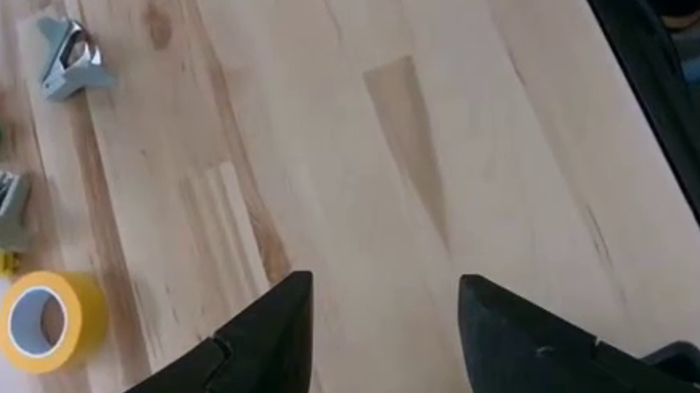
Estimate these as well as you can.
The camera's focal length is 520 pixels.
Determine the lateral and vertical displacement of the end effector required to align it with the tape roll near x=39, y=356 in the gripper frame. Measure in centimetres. left: 18.9 cm, then down: 13.0 cm
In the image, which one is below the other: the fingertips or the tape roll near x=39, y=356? the tape roll near x=39, y=356
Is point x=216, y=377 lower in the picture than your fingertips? yes
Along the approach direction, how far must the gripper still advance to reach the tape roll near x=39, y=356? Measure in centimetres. 16.4 cm
